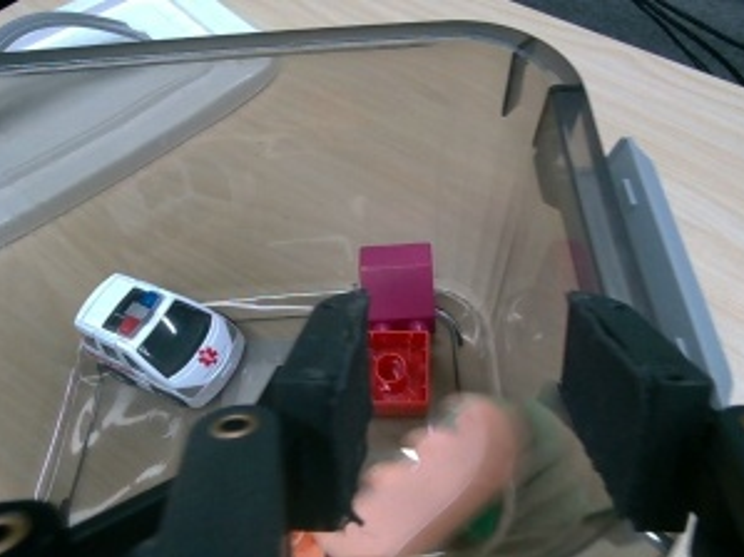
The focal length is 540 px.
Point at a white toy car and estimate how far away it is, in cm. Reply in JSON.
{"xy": [160, 336], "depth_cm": 22.0}
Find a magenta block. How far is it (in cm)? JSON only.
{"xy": [396, 282], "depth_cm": 23.4}
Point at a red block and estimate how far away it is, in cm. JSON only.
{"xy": [399, 361], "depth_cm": 22.5}
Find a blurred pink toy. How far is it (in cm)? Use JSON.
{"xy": [444, 478], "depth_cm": 21.0}
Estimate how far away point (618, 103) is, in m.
0.333
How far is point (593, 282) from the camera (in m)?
0.126
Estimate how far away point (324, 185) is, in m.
0.221
